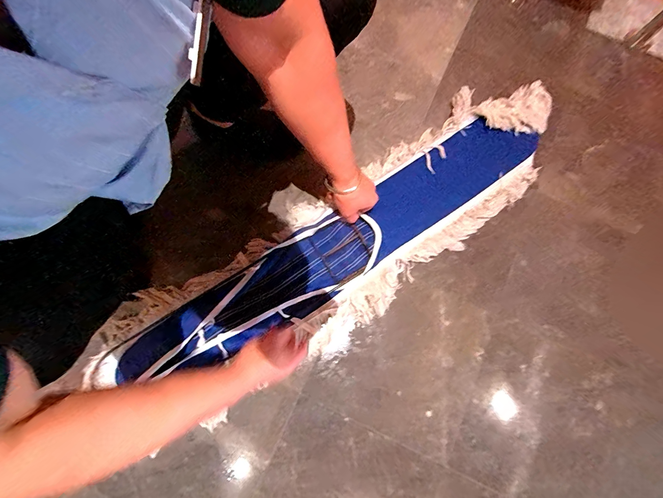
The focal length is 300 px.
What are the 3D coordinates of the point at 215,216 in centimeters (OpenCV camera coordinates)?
(-25.1, -6.9, 64.7)

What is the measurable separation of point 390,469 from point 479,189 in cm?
56.7

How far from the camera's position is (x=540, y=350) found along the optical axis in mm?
589

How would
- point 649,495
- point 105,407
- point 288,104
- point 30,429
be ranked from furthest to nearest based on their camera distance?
point 649,495, point 288,104, point 105,407, point 30,429

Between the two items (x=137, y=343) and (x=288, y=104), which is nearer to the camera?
(x=288, y=104)

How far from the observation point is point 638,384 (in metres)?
0.572

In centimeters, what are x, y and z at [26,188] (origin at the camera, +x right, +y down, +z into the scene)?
(-20.3, -4.0, 20.0)

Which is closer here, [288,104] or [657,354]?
[288,104]

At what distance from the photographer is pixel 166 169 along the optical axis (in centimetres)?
38.1

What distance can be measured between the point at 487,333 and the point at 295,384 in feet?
1.286

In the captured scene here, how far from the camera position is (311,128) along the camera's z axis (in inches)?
15.00

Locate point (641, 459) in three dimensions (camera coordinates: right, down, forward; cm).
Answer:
(57.1, 38.6, 55.2)

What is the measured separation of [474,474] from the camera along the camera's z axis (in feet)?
1.793

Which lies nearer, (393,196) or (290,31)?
(290,31)

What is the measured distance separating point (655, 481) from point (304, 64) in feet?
2.948

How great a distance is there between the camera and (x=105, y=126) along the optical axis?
213 mm

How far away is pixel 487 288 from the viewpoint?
621 millimetres

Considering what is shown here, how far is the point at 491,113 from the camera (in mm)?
639

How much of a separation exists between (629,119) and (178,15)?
95.8cm

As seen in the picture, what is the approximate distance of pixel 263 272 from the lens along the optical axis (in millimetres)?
588

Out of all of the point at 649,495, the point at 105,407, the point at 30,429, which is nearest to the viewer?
the point at 30,429

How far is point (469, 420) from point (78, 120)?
2.271ft

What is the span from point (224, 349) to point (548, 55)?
1042 millimetres
